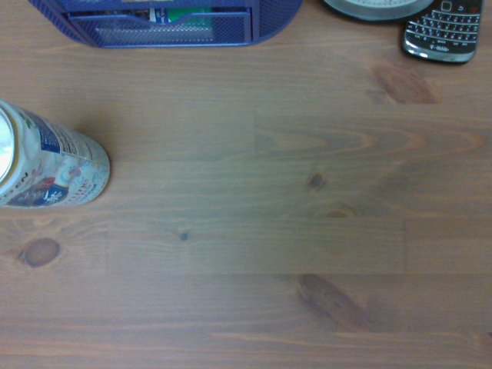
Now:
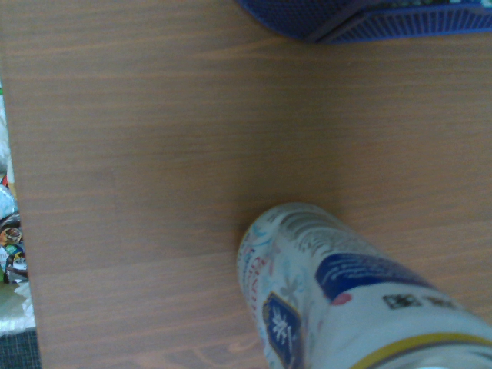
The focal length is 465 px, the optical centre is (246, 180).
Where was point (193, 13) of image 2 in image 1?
[32, 28]
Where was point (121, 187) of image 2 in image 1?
out of view
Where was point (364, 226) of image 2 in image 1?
[124, 156]
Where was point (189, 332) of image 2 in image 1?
[11, 209]
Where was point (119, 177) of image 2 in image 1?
out of view
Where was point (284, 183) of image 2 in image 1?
[75, 125]
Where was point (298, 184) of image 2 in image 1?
[84, 127]
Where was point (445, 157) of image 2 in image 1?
[176, 119]
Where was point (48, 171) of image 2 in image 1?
out of view
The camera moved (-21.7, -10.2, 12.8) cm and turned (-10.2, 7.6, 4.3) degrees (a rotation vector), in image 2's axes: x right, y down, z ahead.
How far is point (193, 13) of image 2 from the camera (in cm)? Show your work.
Same point in image 1: (32, 28)
Lens distortion: small
Corrected for the turn = (32, 28) rotated by (10.2, -7.6, -4.3) degrees = (-86, -65)
Disparity in x = -86 − 193 = -279 px
Pixels from centre = -86 − 246 = -332 px
Depth = (focal length × move right − pixels from centre × move ahead) ÷ disparity = (465 × (-21.7) − (-332) × 12.8) ÷ (-279) = (-10090.5 − (-4249.6)) ÷ (-279) = -5840.9 ÷ (-279) = 20.9 cm
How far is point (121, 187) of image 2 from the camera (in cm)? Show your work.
Same point in image 1: out of view, so can't triangulate
Estimated depth ≈ 21.9 cm
